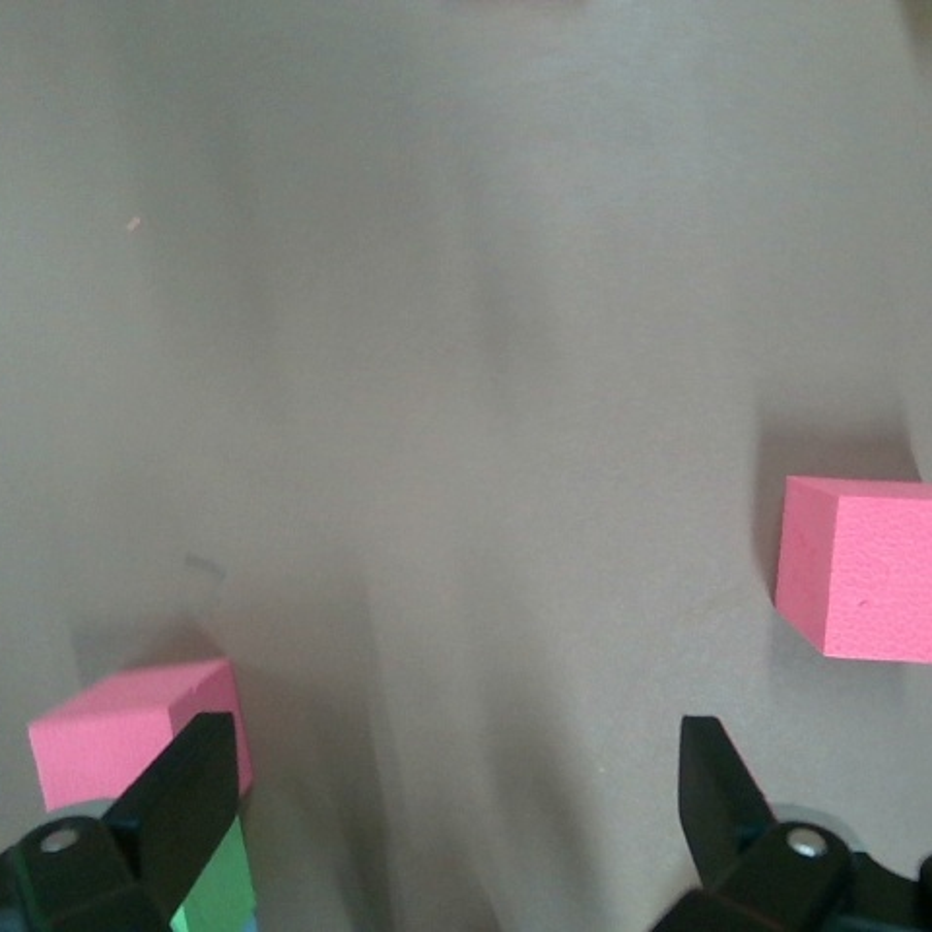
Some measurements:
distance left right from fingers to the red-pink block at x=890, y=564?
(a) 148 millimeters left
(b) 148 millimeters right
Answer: (b)
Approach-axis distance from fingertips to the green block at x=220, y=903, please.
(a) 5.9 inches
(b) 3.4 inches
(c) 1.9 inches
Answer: (a)
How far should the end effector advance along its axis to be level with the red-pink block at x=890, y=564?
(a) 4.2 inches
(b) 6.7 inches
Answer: (a)
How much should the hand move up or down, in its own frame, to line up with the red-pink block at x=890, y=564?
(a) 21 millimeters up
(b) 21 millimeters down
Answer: (a)
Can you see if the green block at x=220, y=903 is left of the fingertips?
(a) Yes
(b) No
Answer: (a)
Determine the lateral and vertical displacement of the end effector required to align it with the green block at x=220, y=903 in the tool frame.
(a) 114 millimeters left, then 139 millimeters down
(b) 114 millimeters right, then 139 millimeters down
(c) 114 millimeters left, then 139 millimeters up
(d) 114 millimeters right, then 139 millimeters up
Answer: (a)
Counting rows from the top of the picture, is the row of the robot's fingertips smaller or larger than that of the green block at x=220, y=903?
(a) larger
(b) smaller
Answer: (b)
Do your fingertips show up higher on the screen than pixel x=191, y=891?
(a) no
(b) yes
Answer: (b)
